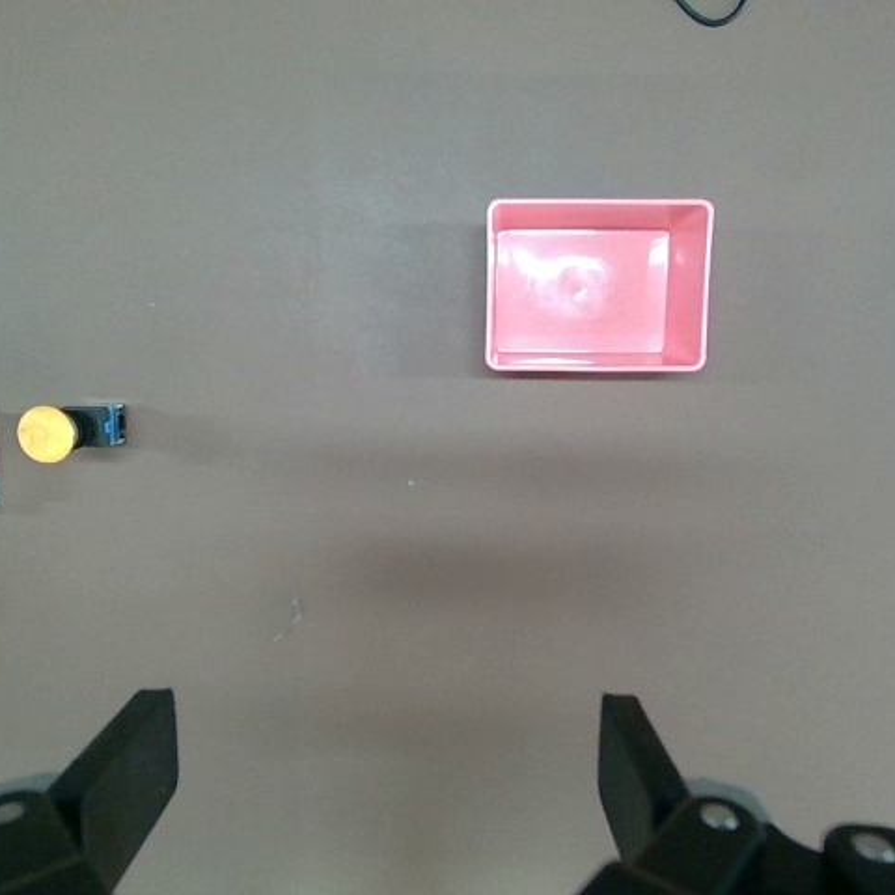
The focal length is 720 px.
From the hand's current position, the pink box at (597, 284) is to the right.
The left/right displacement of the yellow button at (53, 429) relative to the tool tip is 24.8 centimeters left.
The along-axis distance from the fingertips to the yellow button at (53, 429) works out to 32.7 centimeters.
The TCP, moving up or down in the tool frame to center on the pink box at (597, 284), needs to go 13.9 centimeters up.
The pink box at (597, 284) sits 53.2 centimeters from the camera.
